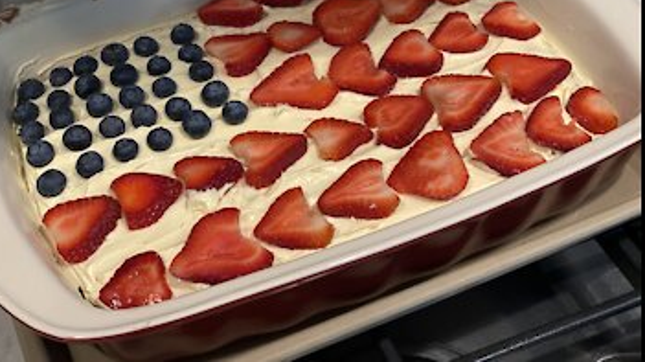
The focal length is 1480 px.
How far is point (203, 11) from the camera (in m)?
0.741
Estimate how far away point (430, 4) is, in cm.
75.1
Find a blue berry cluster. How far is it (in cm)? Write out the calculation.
Location: (107, 105)
Opposite edges: (19, 136), (214, 74)
Apparent size = √((214 - 19)² + (136 - 74)²) = 205 px
Real size ≈ 9.6 cm
Depth = focal length · real size / apparent size = 1480 · 9.6 / 205 = 69.3 cm
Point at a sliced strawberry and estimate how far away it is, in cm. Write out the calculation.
Location: (219, 250)
Opposite edges: (169, 263), (258, 243)
Apparent size = √((258 - 169)² + (263 - 243)²) = 91 px
Real size ≈ 3.9 cm
Depth = focal length · real size / apparent size = 1480 · 3.9 / 91 = 63.4 cm
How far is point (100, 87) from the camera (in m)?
0.707
